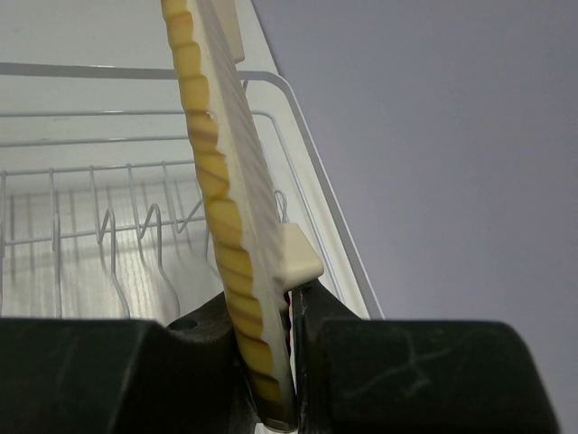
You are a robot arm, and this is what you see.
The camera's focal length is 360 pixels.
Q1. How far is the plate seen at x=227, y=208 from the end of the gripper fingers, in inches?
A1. From the end effector fingertips to the plate seen at x=227, y=208 it is 3.1 inches.

